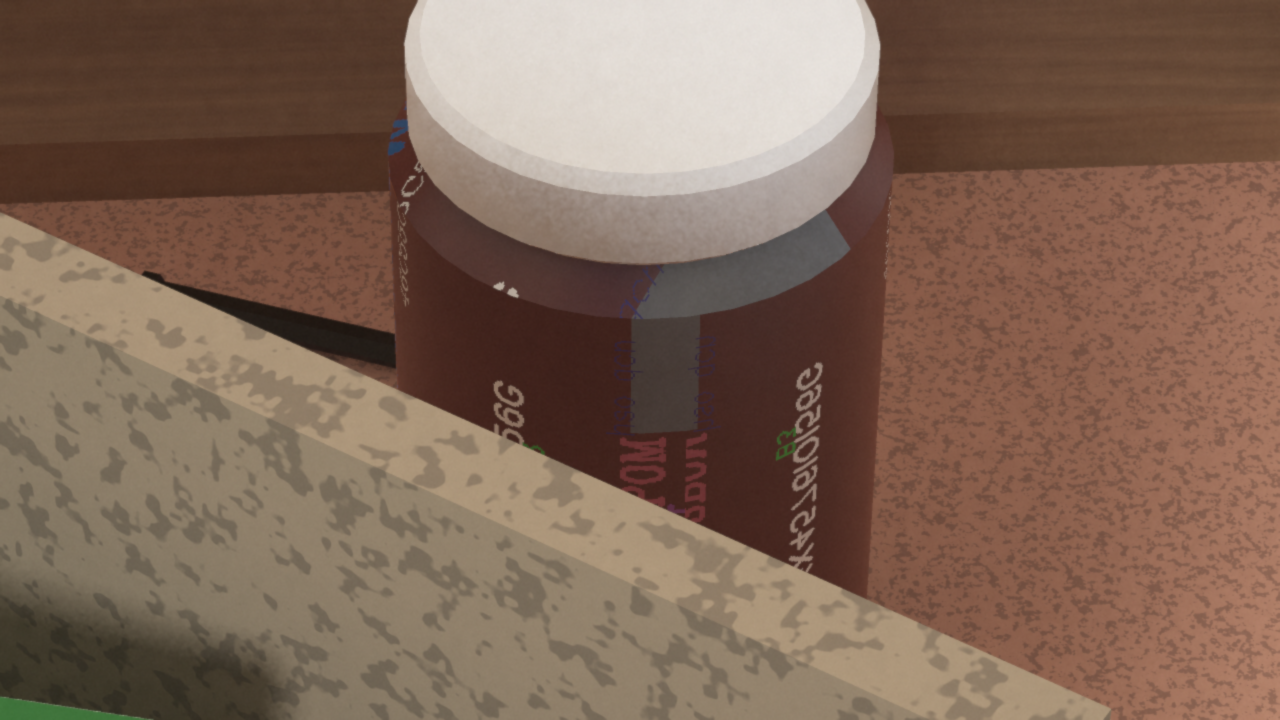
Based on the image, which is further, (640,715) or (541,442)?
(541,442)

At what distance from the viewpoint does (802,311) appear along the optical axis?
56.4 centimetres

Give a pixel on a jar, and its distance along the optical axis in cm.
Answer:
[656,251], 55.1 cm

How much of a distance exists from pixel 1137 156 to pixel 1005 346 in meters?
0.05

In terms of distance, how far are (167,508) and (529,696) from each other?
0.04 metres

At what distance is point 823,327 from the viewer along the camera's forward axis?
22.41 inches

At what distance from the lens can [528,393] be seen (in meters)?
0.57

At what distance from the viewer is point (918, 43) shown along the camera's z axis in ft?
2.40

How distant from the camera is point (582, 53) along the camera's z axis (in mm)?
563

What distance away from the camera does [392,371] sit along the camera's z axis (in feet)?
2.26

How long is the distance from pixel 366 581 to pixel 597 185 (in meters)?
0.19

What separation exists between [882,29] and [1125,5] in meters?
0.04

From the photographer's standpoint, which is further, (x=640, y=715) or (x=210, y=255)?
(x=210, y=255)

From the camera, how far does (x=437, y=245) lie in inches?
22.23

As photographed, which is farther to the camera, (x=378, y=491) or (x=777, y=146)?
(x=777, y=146)

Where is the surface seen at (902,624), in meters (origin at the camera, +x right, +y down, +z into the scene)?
(0.020, 0.020, 0.338)

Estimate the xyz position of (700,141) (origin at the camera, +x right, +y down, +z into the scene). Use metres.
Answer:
(0.008, -0.027, 0.550)

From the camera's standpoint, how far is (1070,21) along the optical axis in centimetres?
73.6
